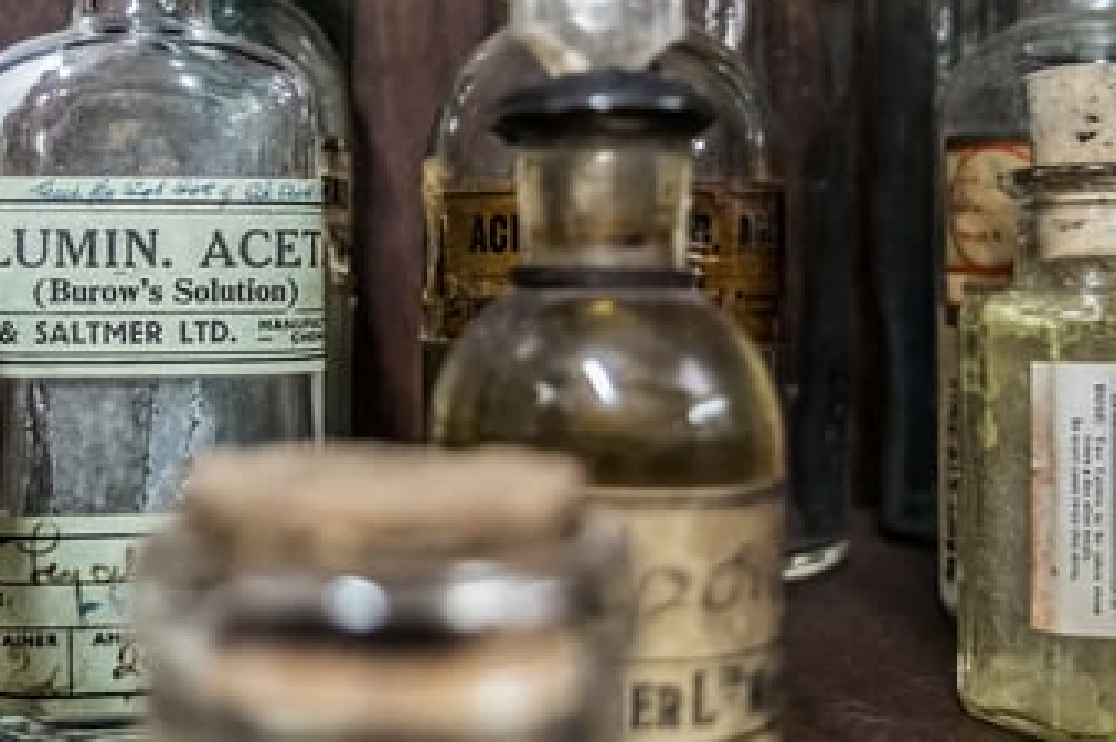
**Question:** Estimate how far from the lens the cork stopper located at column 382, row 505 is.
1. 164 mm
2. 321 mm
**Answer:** 2

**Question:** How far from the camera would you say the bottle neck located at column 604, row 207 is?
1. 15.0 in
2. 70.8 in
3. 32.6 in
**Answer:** 1

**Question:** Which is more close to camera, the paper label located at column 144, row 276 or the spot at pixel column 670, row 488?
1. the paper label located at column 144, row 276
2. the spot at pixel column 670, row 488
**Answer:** 2

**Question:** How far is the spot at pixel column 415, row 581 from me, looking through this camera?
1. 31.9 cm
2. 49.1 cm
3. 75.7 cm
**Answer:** 1

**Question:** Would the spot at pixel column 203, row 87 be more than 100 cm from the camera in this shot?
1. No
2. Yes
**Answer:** 1

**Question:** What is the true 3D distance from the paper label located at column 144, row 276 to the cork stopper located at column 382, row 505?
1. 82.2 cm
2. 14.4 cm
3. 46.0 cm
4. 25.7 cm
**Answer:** 2

